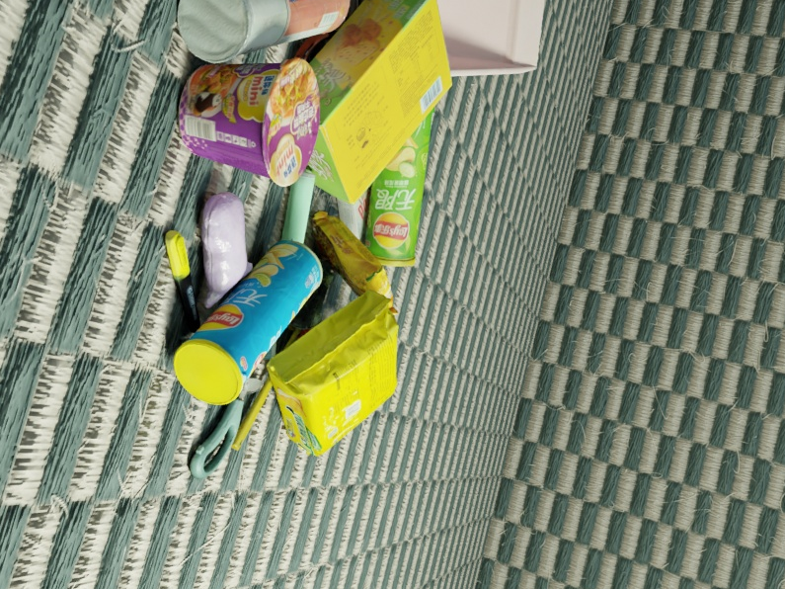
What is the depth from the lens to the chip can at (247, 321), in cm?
92.4
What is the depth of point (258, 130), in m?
0.765
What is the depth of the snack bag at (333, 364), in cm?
110.0
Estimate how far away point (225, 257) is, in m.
0.869
